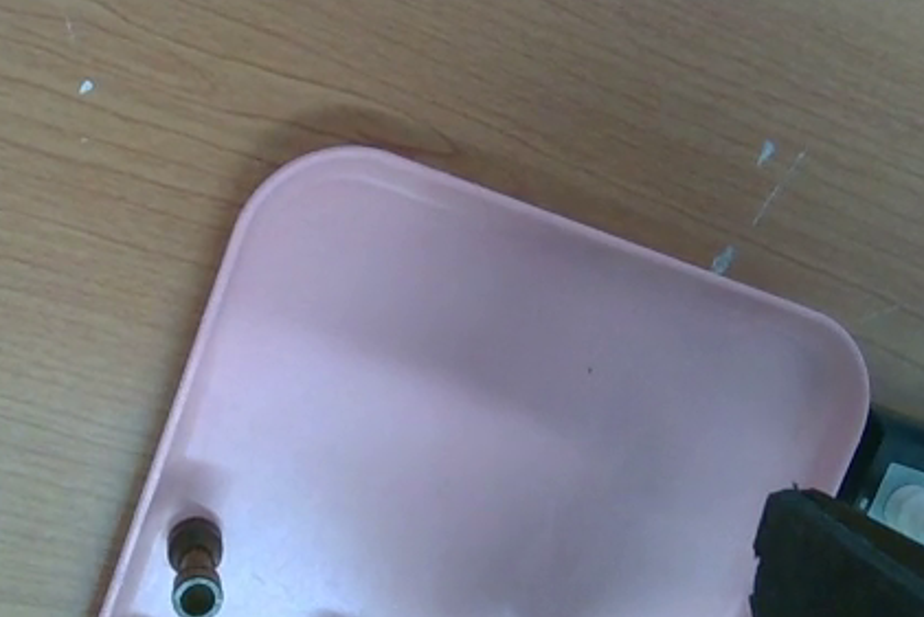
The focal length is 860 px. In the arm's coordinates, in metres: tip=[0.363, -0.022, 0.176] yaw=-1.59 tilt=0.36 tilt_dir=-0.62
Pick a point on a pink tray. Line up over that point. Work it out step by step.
Pink tray: at (477, 429)
Going straight down, the gripper lands at: (247, 278)
Offset right in the image ≈ 0.072 m
Offset up in the image ≈ -0.052 m
Image right, in the arm's axes = (cos(yaw), sin(yaw)) = (cos(-1.59), sin(-1.59)) = (-0.019, -1.000)
Image up, in the arm's axes = (-sin(yaw), cos(yaw)) = (1.000, -0.019)
Move = offset right * image right + offset up * image up = 0.072 * (-0.019, -1.000) + (-0.052) * (1.000, -0.019) = (-0.053, -0.071) m
New position = tip + move = (0.363, -0.022) + (-0.053, -0.071) = (0.310, -0.093) m
Distance to move = sqrt((-0.053)^2 + (-0.071)^2) = 0.089 m
Lined up before the move (within 0.02 m)? 0.089 >= 0.02, so no
